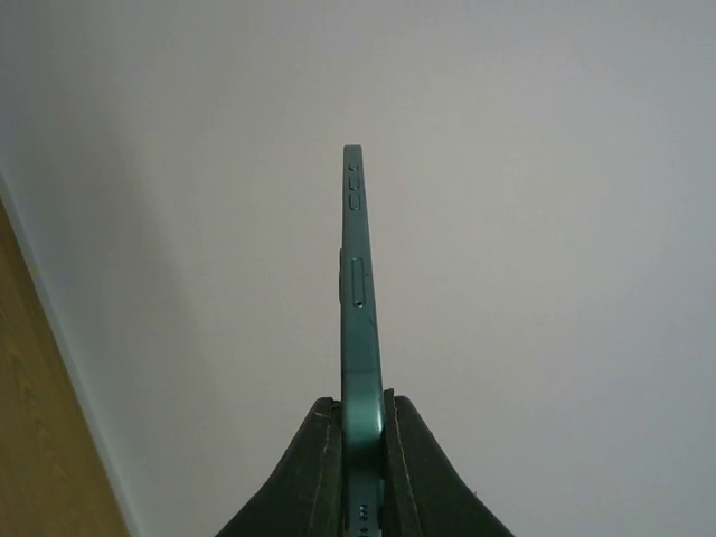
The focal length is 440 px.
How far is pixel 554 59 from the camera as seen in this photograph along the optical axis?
1.541 ft

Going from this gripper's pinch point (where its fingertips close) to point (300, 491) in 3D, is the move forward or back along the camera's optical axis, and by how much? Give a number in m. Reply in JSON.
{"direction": "back", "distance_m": 0.039}

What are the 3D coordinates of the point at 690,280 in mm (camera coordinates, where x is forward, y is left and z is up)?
(490, -375, -11)

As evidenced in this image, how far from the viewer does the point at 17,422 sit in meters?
0.406

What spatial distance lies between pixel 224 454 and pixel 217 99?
418 millimetres

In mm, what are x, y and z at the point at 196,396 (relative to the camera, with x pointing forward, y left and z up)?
(522, 196, -151)

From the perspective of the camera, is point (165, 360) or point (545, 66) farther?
point (165, 360)

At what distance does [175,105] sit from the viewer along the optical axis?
0.489 m

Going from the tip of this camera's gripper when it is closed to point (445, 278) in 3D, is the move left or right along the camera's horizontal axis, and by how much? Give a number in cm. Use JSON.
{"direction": "right", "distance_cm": 9.8}

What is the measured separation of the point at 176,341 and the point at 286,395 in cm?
14.6

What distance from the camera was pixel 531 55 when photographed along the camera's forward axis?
470 millimetres

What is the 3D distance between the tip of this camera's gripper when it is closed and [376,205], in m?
0.413

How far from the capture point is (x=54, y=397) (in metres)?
0.455

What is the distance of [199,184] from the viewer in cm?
49.7

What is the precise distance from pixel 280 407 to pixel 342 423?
474mm

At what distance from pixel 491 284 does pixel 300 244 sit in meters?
0.223

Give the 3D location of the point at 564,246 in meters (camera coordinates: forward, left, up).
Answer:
(0.491, -0.231, 0.026)

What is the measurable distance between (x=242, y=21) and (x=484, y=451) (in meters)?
0.566

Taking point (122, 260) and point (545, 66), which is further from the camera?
point (122, 260)

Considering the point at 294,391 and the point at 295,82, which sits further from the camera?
the point at 294,391

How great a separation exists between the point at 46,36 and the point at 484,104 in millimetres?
494

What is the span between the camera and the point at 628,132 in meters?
0.475

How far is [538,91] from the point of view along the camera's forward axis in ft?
1.554

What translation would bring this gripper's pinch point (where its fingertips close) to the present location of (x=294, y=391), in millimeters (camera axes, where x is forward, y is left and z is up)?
(424, 78, -110)

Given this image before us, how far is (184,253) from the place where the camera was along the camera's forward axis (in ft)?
1.659
